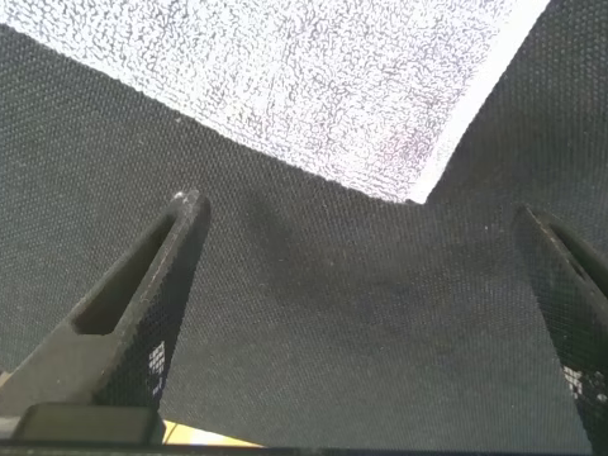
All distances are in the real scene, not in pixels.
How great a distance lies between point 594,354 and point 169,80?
5.18 inches

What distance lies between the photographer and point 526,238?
0.378 feet

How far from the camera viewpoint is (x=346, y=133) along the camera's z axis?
0.133m

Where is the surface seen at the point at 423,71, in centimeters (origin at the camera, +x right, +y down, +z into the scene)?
(3.6, -4.7, 12.2)

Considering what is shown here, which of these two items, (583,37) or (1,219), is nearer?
(583,37)

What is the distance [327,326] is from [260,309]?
31 millimetres

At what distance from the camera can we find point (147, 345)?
8.6 centimetres

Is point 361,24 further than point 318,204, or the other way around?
point 318,204

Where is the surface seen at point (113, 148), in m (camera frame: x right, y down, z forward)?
(-0.067, -0.028, 0.148)

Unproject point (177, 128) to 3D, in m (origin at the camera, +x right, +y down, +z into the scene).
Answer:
(-0.043, -0.034, 0.143)

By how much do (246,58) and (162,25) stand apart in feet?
0.081

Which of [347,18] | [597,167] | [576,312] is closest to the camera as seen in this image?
[576,312]

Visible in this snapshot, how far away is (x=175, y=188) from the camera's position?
155 millimetres

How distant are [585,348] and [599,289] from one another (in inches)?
0.55

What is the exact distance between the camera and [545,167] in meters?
0.138

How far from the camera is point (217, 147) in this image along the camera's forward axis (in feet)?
0.478

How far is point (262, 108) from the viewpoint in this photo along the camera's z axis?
0.130 m

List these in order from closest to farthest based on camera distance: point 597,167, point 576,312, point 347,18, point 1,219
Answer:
point 576,312, point 347,18, point 597,167, point 1,219

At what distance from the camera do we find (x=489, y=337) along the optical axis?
18.3 cm

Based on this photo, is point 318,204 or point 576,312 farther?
point 318,204

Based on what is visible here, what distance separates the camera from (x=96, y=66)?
0.412 feet

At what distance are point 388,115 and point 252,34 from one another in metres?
0.047

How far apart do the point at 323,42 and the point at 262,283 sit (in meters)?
0.098
